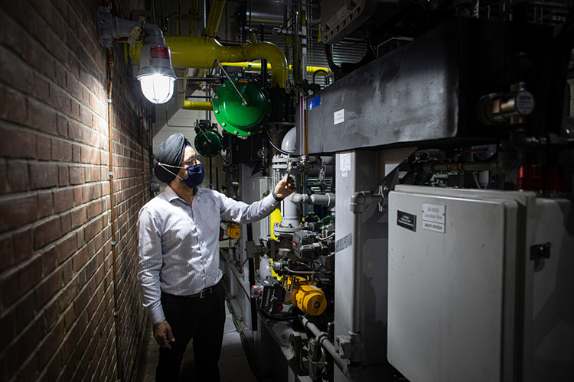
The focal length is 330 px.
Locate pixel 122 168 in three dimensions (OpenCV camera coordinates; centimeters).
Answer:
(-122, -17, 242)

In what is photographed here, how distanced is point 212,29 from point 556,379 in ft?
11.8

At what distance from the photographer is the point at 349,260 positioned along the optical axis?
163 cm

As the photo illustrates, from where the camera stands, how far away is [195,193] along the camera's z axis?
2.24 m

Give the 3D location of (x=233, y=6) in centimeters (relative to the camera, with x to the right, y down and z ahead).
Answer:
(-86, -295, 521)

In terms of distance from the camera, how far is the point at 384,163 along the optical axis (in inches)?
59.9

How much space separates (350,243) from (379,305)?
35 cm

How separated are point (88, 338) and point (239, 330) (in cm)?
264

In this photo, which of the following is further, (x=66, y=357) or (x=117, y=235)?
(x=117, y=235)

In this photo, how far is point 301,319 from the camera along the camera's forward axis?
2.35 meters

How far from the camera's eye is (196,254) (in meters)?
2.09

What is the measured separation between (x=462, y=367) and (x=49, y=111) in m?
1.50

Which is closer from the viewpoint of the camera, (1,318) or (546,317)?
(1,318)

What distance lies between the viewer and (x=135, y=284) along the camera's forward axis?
3107mm

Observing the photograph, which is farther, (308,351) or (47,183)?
(308,351)

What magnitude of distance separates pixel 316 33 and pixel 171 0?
7.20ft

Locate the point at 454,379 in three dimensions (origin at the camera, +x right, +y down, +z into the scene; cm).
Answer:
(51, 58, 100)

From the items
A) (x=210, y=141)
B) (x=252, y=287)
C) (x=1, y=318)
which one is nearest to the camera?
(x=1, y=318)

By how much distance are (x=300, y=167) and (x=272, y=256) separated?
2.53 ft

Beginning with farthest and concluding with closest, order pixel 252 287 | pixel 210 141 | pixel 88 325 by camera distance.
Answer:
pixel 210 141 → pixel 252 287 → pixel 88 325

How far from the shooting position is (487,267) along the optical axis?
0.88 meters

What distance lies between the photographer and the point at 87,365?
1388mm

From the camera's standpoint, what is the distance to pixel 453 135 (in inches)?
37.4
